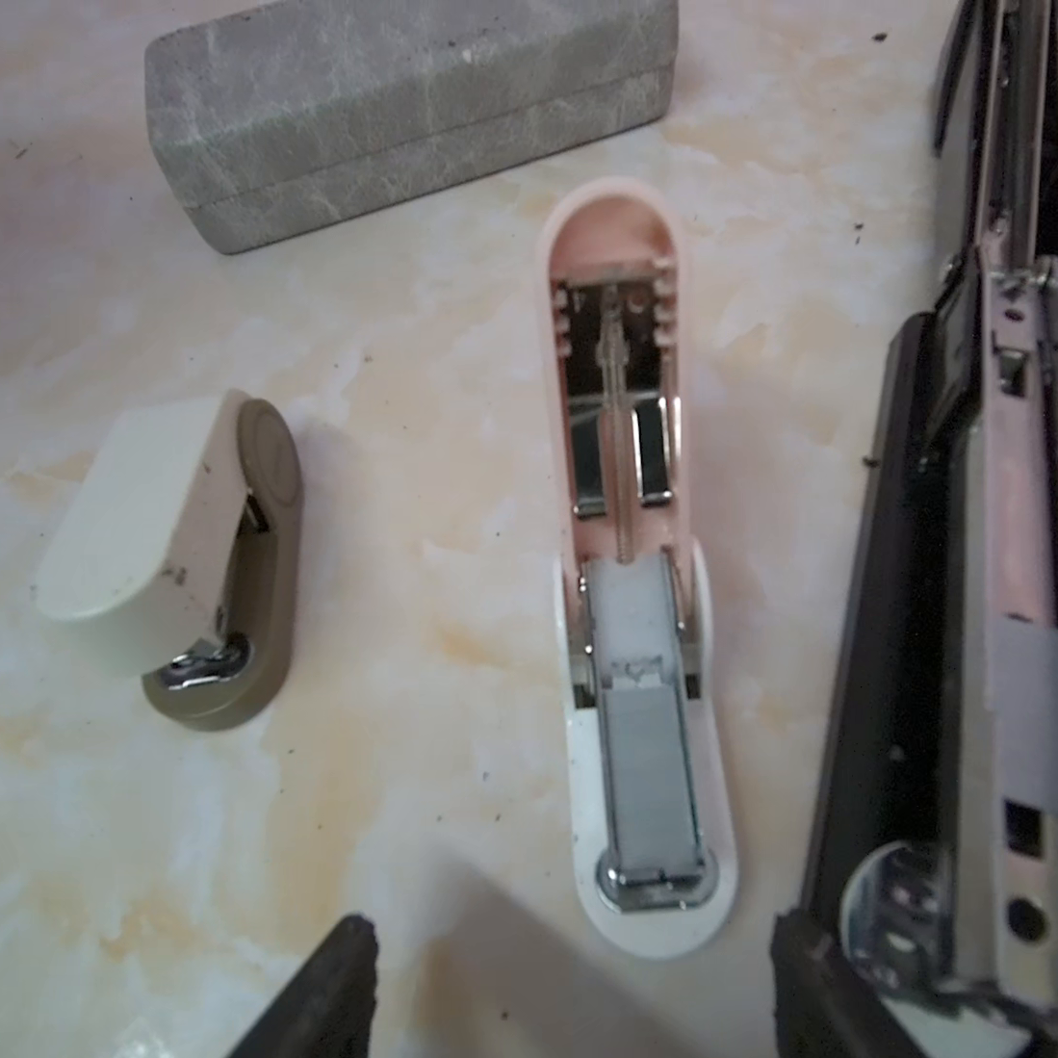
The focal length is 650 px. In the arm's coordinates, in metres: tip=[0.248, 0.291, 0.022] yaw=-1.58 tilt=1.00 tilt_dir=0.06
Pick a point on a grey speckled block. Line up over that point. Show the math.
Grey speckled block: pixel (325, 110)
Spot straight below the gripper: (570, 952)
Error right in the image ~ -0.065 m
Error up in the image ~ 0.194 m
Image right, in the arm's axes = (cos(yaw), sin(yaw)) = (cos(-1.58), sin(-1.58)) = (-0.009, -1.000)
Image up, in the arm's axes = (-sin(yaw), cos(yaw)) = (1.000, -0.009)
Move = error right * image right + error up * image up = -0.065 * (-0.009, -1.000) + 0.194 * (1.000, -0.009) = (0.195, 0.063) m
New position = tip + move = (0.248, 0.291) + (0.195, 0.063) = (0.443, 0.354) m
Distance to move = sqrt(0.195**2 + 0.063**2) = 0.205 m
Already lined up (within 0.02 m)? 0.205 >= 0.02, so no
